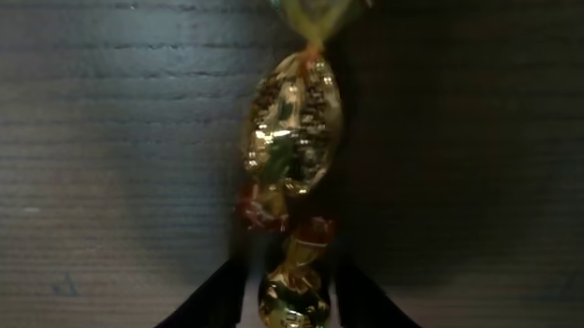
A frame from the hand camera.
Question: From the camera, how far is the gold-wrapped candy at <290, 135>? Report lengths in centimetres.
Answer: 5.8 cm

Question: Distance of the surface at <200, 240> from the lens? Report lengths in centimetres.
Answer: 9.2 cm

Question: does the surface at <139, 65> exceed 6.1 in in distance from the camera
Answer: no

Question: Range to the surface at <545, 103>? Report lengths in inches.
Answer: 2.8 in

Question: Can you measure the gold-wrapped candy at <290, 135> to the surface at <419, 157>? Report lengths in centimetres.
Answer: 3.9 cm

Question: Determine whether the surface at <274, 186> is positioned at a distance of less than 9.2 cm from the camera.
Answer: yes

